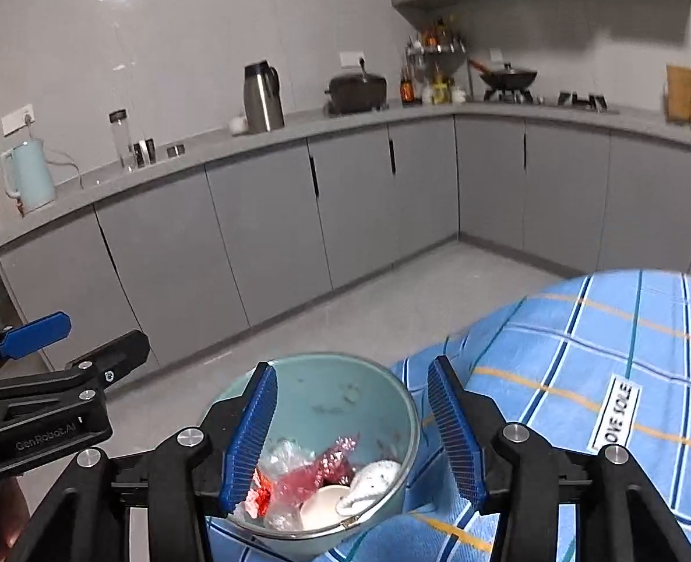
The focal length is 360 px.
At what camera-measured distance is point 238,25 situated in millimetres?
1406

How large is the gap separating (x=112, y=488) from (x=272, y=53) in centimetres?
196.6

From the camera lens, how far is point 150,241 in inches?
41.73

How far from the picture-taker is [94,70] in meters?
1.107

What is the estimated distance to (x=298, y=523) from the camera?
276 millimetres

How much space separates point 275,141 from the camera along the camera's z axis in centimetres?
117.7

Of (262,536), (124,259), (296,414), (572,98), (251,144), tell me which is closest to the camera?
(262,536)

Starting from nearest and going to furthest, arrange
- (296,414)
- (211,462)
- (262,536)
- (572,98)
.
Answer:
(211,462) < (262,536) < (296,414) < (572,98)

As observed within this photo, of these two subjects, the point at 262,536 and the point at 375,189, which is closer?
the point at 262,536

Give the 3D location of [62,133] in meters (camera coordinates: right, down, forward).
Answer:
(-1.263, -0.650, 1.131)

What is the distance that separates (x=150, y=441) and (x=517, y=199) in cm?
184.4

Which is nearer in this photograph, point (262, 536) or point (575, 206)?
point (262, 536)

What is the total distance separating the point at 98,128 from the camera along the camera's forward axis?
1231mm

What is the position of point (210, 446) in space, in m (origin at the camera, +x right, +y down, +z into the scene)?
(-0.033, 0.041, 0.077)

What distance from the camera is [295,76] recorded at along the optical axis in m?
1.690

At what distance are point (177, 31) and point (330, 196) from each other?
1.119m

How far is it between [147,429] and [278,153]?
3.601ft

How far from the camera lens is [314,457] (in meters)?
0.430

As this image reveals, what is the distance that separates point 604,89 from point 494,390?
1.939 metres

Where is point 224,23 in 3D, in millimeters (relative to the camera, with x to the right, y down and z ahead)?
(-600, -1263, 1360)

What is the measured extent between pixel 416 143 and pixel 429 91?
1.710ft

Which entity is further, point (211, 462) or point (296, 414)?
point (296, 414)

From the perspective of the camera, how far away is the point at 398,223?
65.90 inches
